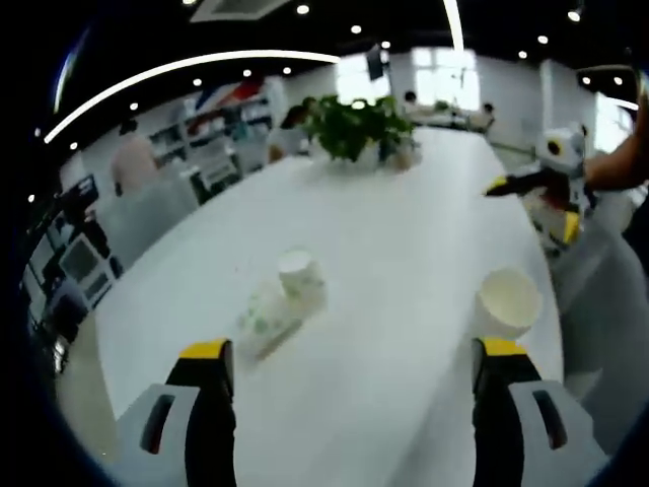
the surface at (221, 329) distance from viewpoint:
299 millimetres.
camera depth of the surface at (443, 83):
3545 millimetres.
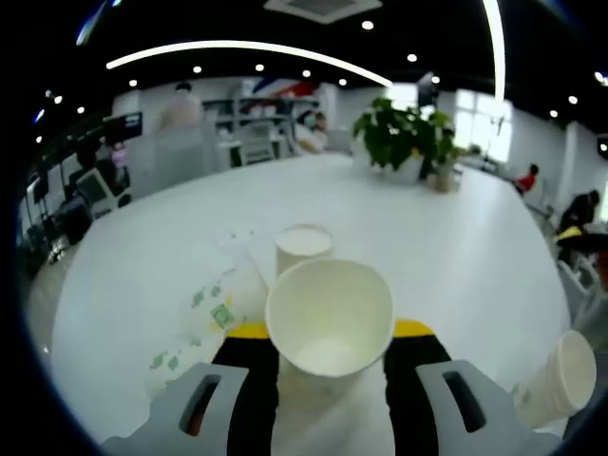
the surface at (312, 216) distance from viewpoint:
415 millimetres.
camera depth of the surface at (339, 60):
3233 millimetres.
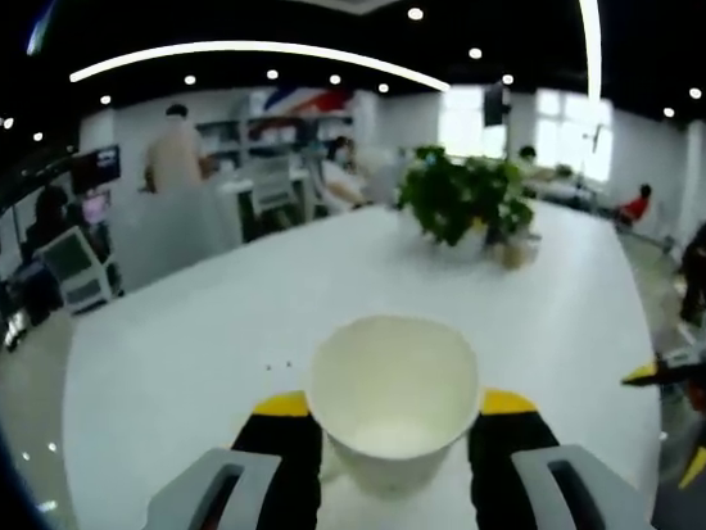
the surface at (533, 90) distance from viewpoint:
3673 millimetres.
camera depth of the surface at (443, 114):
5171 millimetres.
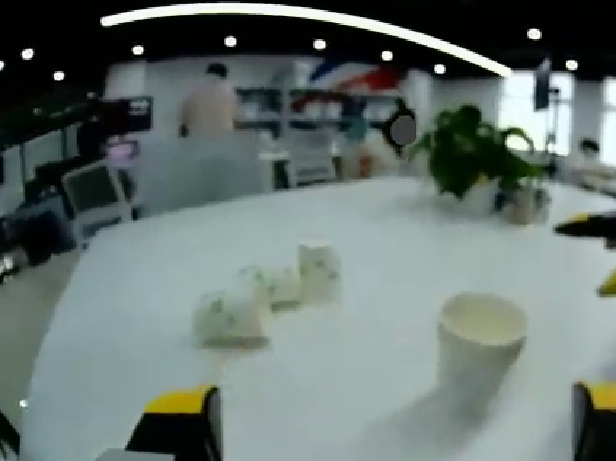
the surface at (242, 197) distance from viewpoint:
1178 millimetres.
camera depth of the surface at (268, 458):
201 millimetres.
